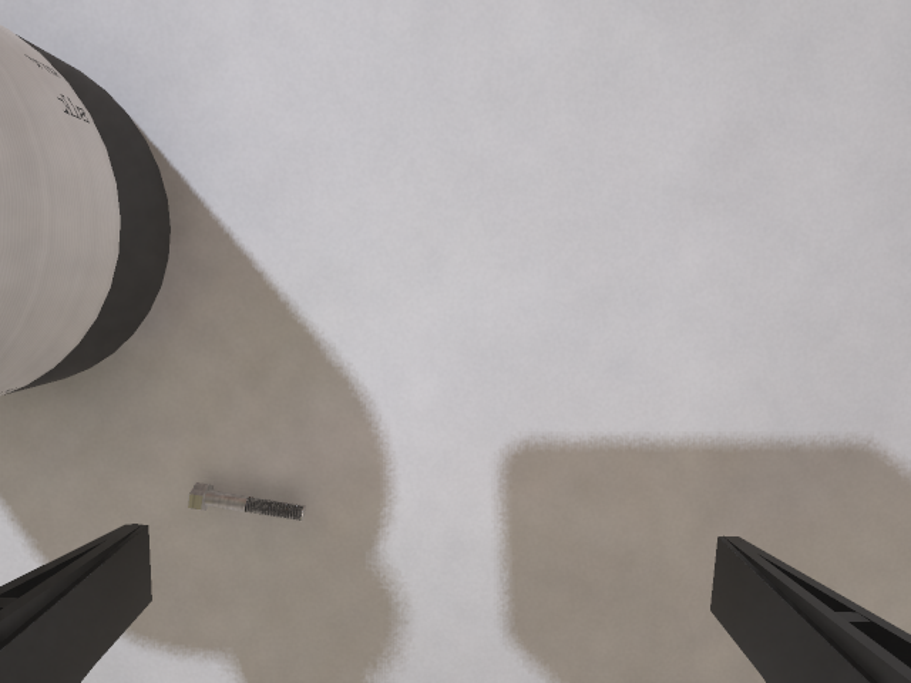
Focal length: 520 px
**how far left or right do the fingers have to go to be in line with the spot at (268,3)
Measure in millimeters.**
left 29mm

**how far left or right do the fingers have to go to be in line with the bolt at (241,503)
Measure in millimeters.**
left 37mm

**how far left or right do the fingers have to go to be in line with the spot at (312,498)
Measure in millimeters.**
left 25mm

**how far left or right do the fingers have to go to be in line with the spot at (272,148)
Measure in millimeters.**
left 29mm

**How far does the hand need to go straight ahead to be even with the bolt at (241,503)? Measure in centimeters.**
1.3cm

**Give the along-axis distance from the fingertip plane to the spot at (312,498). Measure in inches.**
0.6in

